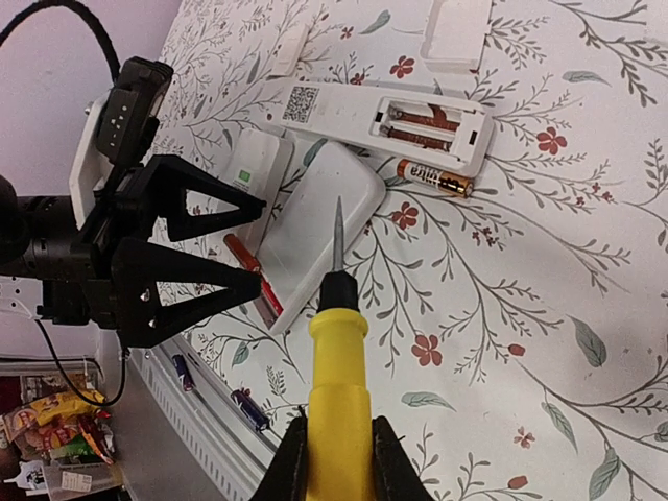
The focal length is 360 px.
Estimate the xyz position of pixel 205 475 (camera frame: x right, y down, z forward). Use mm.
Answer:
(-143, 248, 318)

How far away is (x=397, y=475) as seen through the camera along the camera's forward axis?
0.06 m

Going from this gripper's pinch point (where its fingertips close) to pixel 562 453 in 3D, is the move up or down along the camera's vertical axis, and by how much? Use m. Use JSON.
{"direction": "down", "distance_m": 0.043}

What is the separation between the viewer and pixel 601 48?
12.3 centimetres

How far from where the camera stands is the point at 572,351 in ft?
0.43

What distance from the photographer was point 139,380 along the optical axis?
45.4 cm

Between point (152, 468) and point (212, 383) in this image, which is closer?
point (212, 383)

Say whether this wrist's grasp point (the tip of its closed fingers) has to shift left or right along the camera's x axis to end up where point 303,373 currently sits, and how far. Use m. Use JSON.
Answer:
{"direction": "left", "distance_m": 0.024}

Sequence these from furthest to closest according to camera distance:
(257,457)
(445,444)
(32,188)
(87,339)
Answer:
1. (87,339)
2. (32,188)
3. (257,457)
4. (445,444)

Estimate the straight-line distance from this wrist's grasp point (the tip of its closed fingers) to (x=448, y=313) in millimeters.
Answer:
99

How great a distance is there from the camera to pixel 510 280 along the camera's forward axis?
0.502ft

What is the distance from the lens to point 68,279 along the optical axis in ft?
0.59

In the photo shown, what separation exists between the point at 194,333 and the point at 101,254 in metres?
0.20

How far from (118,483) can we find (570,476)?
0.85 meters

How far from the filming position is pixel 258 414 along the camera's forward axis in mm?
257

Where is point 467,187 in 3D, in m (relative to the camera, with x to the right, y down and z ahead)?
(0.063, -0.030, 0.163)

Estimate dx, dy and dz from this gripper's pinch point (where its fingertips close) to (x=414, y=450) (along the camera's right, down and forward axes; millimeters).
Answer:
(43, 61, 82)

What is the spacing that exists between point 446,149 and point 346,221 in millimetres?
70

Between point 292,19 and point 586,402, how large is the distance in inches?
14.06

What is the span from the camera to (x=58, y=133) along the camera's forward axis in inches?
19.67

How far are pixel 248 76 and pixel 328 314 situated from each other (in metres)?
0.30

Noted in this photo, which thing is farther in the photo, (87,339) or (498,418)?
(87,339)

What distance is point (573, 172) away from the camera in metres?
0.14

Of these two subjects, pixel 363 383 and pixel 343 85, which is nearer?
pixel 363 383

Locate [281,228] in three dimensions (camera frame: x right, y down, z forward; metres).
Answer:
(-0.037, -0.014, 0.237)

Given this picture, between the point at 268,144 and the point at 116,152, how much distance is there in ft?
0.39

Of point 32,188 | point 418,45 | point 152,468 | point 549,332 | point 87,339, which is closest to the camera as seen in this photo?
point 549,332
